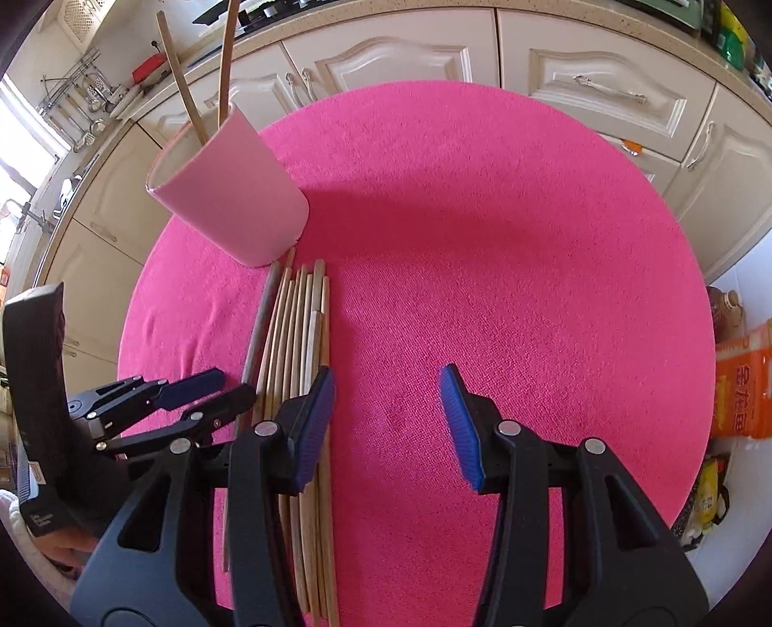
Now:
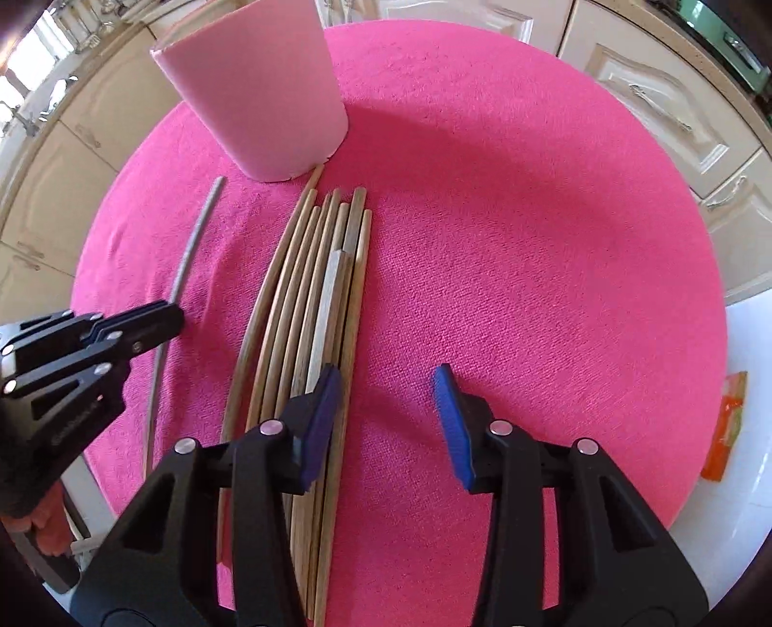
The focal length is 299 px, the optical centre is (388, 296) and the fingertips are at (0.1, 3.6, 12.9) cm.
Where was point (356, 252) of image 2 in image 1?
[320, 310]
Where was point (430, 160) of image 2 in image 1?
[371, 224]
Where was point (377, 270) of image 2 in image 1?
[338, 321]
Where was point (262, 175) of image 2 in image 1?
[252, 261]
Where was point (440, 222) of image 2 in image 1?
[382, 274]
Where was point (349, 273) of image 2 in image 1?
[321, 326]
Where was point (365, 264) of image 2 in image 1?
[329, 318]
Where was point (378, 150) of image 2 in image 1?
[331, 225]
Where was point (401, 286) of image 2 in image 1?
[358, 329]
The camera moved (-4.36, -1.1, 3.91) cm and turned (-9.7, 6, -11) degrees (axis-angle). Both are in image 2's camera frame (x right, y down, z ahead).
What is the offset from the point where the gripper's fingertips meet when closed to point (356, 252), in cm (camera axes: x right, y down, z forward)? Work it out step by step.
In image 1: (320, 310)
Lens distortion: small
Corrected for the turn = (320, 310) rotated by (9.7, -6, 11) degrees = (289, 242)
Parallax in x = 289 − 356 = -67 px
Pixels from centre = 289 − 388 = -99 px
Depth = (focal length × move right − pixels from centre × move ahead) ÷ parallax = (299 × (-4.36) − (-99) × 3.91) ÷ (-67) = (-1303.64 − (-387.09)) ÷ (-67) = -916.55 ÷ (-67) = 13.7 cm
Right of the camera = (x − centre x) × depth ÷ focal length = (356 − 388) × 13.7 ÷ 299 = -1.5 cm
Down from the camera = (y − centre y) × depth ÷ focal length = (252 − 296) × 13.7 ÷ 299 = -2.0 cm
From the fingertips = (right, down, depth) − fingertips = (-1.5, -2.0, 13.7) − (0.1, 3.6, 12.9) = (-1.6, -5.6, 0.8) cm
If I closed now, would that point be between the fingertips? no
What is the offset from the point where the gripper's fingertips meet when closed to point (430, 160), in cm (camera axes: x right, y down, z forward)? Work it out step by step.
In image 1: (371, 224)
Lens distortion: small
Corrected for the turn = (371, 224) rotated by (9.7, -6, 11) degrees = (358, 162)
Parallax in x = 358 − 430 = -72 px
Pixels from centre = 358 − 388 = -30 px
Depth = (focal length × move right − pixels from centre × move ahead) ÷ parallax = (299 × (-4.36) − (-30) × 3.91) ÷ (-72) = (-1303.64 − (-117.3)) ÷ (-72) = -1186.34 ÷ (-72) = 16.5 cm
Right of the camera ≈ 2.5 cm
Down from the camera ≈ -8.2 cm
From the fingertips = (right, down, depth) − fingertips = (2.5, -8.2, 16.5) − (0.1, 3.6, 12.9) = (2.4, -11.8, 3.6) cm
If I closed now, would that point be between the fingertips? no
